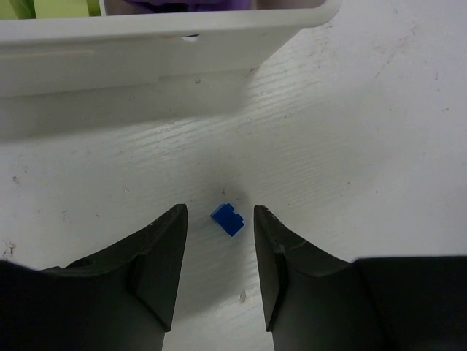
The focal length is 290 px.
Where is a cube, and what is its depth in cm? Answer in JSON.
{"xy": [228, 220], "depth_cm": 15.5}
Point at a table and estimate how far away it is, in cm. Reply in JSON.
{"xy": [380, 146], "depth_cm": 18.5}
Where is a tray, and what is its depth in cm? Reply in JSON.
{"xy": [146, 58], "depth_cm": 11.7}
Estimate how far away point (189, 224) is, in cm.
15.6
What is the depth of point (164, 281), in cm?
9.6
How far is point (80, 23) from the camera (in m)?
0.088
